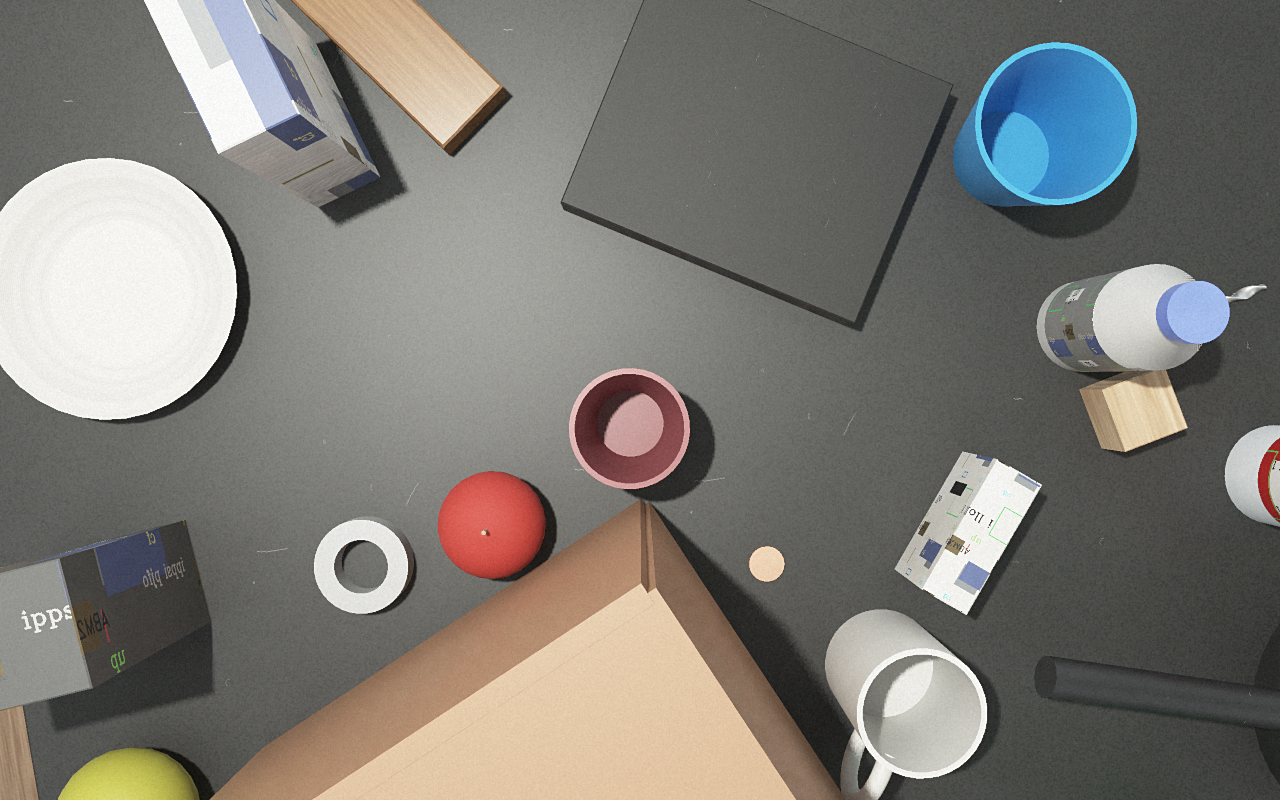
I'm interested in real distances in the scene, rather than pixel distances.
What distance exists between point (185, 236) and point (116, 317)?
0.213 feet

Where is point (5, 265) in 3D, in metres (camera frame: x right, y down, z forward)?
(-0.375, -0.079, 0.730)

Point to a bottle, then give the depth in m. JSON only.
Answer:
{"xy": [1131, 320], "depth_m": 0.623}

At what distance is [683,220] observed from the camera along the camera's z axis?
2.340 feet

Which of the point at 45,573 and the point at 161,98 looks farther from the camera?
the point at 161,98

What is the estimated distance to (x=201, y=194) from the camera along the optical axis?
74.6 centimetres

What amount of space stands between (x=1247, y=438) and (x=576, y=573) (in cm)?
42.7

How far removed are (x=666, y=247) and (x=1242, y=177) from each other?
1.155 feet

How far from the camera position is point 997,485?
0.675 meters

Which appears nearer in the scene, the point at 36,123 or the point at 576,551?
the point at 576,551

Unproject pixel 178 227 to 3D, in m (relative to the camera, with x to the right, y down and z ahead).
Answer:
(-0.275, -0.103, 0.737)

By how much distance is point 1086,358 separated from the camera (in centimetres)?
68.9

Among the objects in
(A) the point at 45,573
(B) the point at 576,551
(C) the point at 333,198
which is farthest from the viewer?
(C) the point at 333,198

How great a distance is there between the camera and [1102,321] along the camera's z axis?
2.105 feet

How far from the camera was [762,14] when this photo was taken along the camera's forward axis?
71.1 cm

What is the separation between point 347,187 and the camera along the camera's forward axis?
0.732 meters

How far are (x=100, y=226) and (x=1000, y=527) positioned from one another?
1.814ft

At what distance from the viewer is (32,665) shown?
58.7 cm
